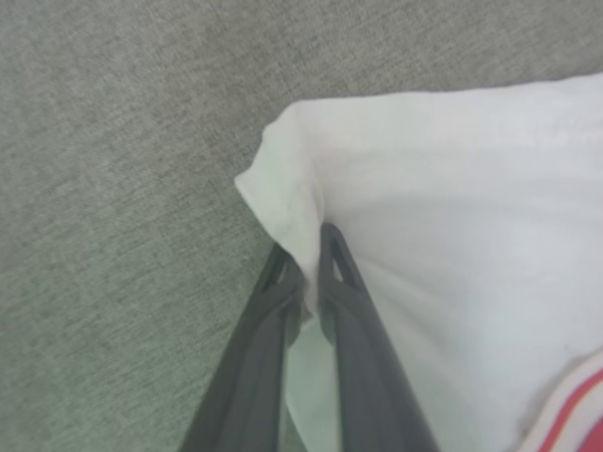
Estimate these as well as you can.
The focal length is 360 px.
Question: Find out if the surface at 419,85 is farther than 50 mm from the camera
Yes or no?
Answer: Yes.

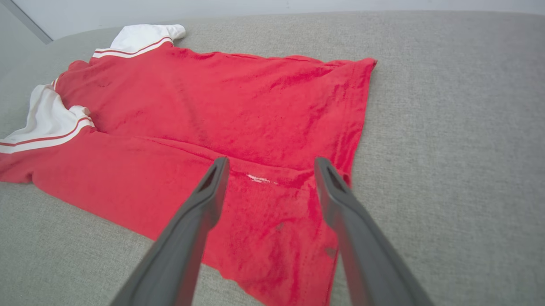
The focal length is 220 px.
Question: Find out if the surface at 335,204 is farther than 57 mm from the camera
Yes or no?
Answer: Yes.

